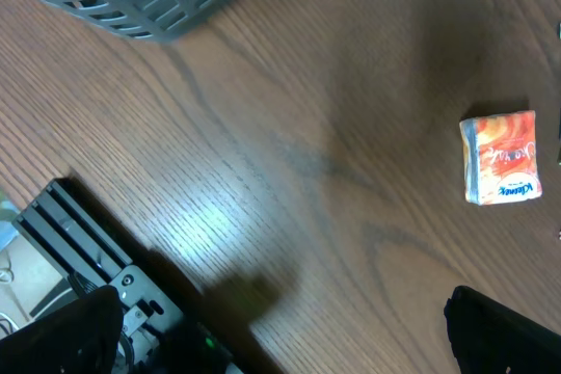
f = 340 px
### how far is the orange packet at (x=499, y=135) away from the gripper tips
259 millimeters

